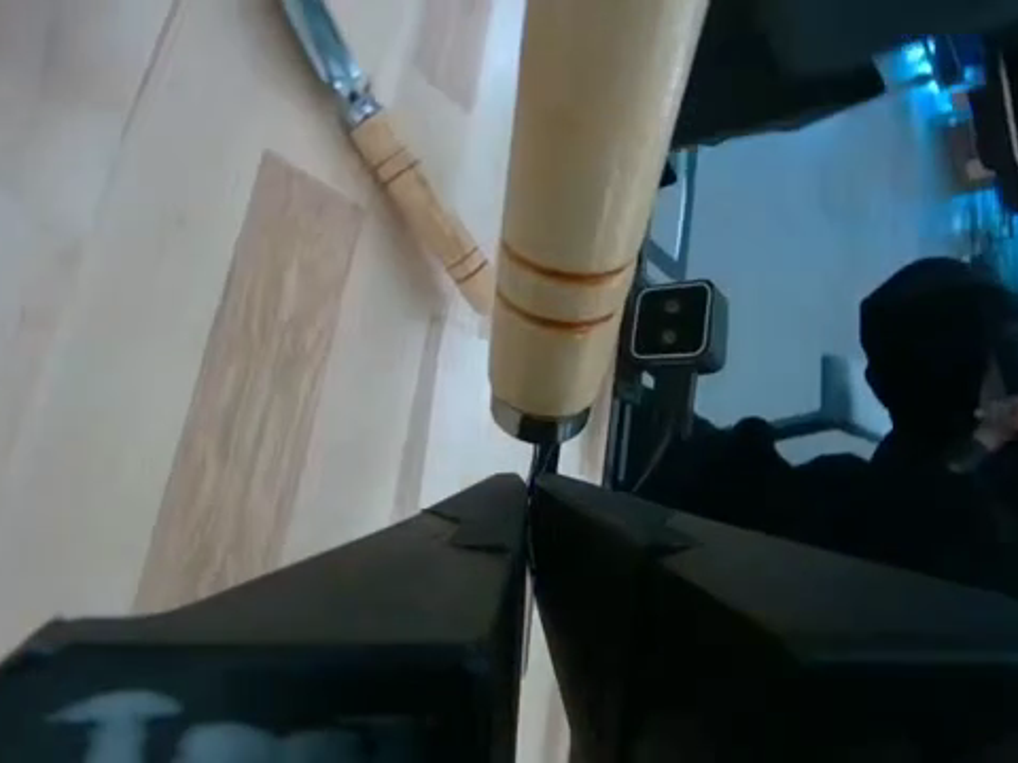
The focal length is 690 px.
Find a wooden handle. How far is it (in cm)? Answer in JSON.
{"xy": [609, 49], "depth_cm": 6.9}
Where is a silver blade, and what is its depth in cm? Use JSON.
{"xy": [340, 73], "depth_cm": 25.7}
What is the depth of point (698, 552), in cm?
6.2
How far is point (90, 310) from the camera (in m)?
0.198
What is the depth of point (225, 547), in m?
0.223
